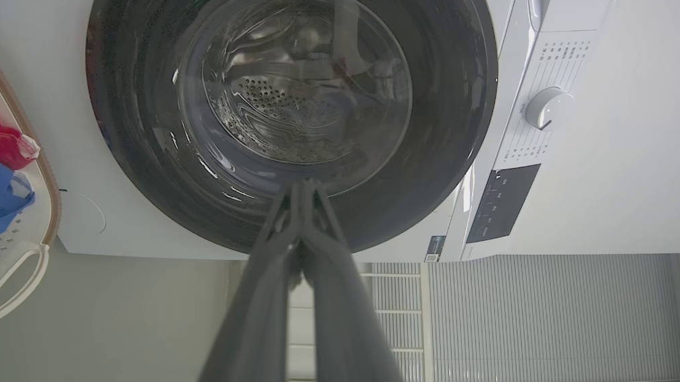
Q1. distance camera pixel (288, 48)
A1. It's about 42.1 cm away.

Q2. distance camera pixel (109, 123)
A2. It's about 39.3 cm away.

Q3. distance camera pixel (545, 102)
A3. It's about 44.5 cm away.

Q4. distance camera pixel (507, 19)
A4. It's about 38.6 cm away.

